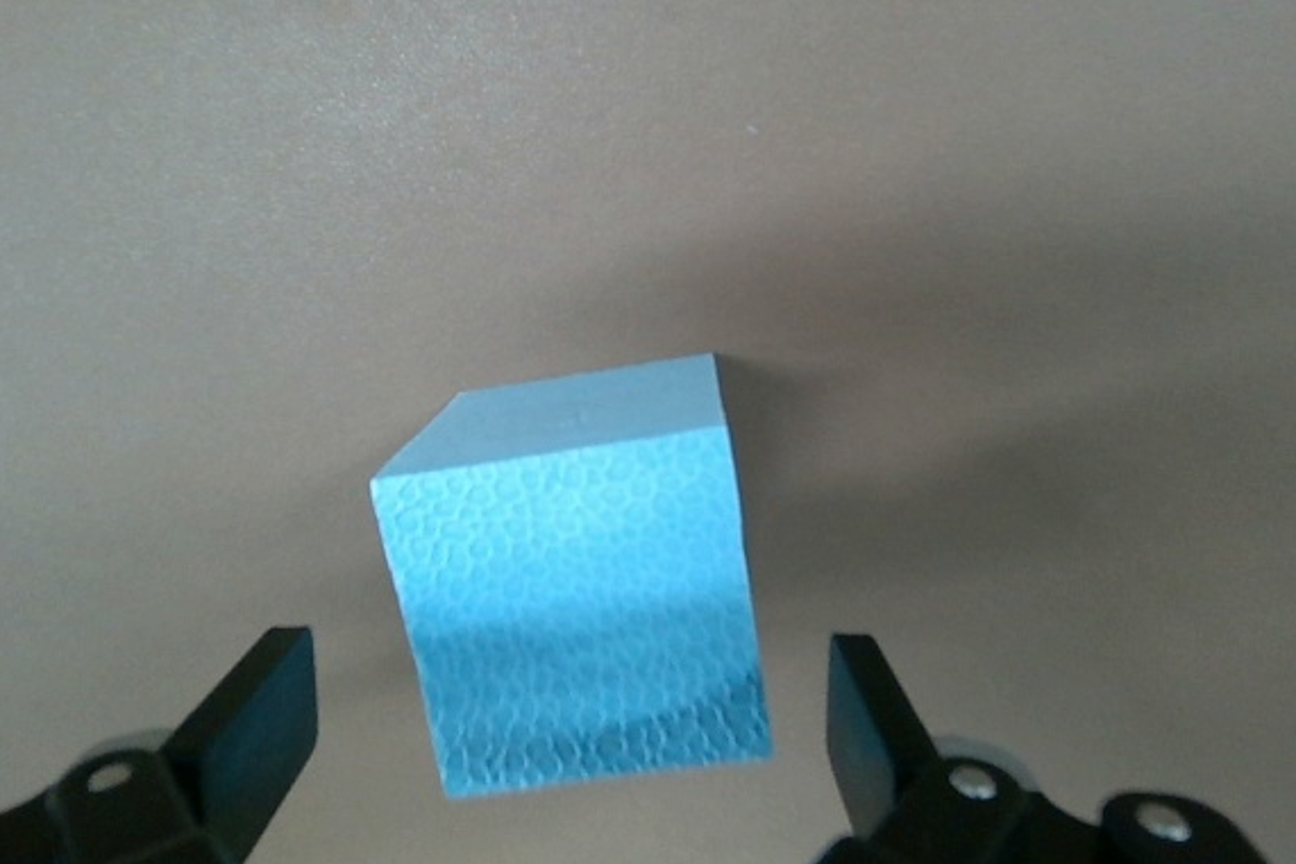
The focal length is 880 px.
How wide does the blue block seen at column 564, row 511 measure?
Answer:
5.7cm.
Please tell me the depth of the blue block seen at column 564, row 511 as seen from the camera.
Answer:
14.0cm.
